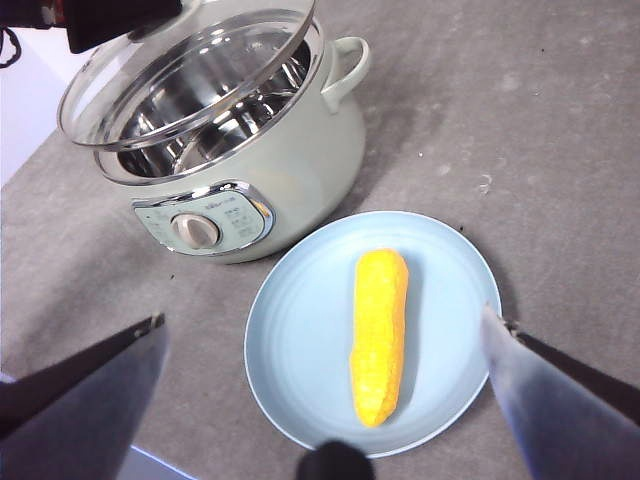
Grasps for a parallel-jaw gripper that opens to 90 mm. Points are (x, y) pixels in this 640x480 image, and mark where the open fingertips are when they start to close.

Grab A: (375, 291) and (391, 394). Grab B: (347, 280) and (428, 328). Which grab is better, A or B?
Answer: B

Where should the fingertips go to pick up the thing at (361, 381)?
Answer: [[348, 337], [420, 339]]

